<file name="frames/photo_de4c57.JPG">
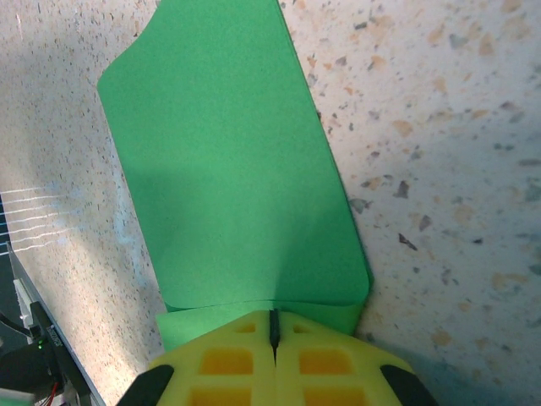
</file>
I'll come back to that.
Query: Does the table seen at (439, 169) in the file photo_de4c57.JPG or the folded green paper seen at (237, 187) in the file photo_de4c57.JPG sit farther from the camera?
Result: the folded green paper
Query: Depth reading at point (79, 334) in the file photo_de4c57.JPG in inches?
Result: 11.8 in
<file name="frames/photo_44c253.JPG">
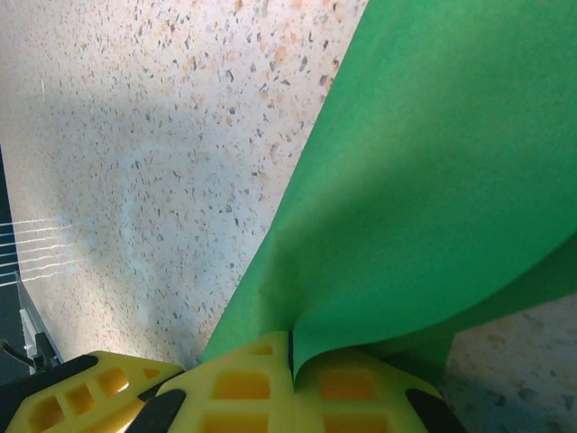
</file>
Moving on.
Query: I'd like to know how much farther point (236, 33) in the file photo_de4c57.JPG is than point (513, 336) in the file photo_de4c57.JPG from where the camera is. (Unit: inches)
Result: 1.2 in
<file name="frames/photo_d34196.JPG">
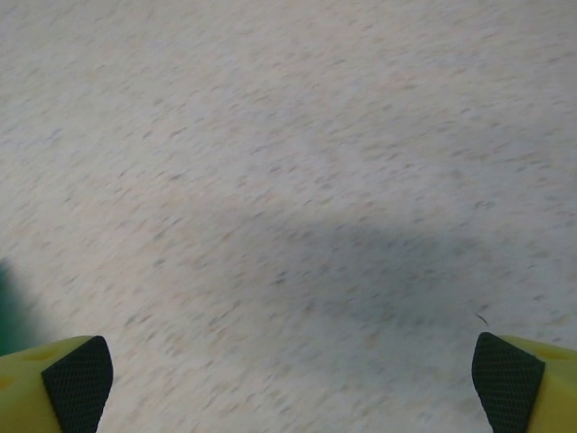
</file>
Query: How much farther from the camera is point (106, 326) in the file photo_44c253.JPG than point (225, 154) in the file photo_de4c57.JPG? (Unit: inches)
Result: 6.2 in
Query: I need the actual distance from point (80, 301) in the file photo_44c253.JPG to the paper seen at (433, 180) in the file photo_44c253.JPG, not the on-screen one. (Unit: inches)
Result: 12.7 in
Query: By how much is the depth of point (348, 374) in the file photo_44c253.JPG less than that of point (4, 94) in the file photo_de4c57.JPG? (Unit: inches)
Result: 10.2 in
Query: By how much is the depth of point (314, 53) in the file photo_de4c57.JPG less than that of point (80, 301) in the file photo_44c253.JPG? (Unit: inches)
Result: 9.0 in
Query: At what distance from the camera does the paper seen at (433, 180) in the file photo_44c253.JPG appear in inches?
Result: 2.4 in
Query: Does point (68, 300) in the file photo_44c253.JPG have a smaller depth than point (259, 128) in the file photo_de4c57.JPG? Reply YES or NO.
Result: NO
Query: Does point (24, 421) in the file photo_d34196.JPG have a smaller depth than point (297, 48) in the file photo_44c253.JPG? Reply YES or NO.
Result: YES
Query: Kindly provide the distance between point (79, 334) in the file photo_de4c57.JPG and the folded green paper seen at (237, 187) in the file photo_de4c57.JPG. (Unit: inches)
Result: 11.5 in
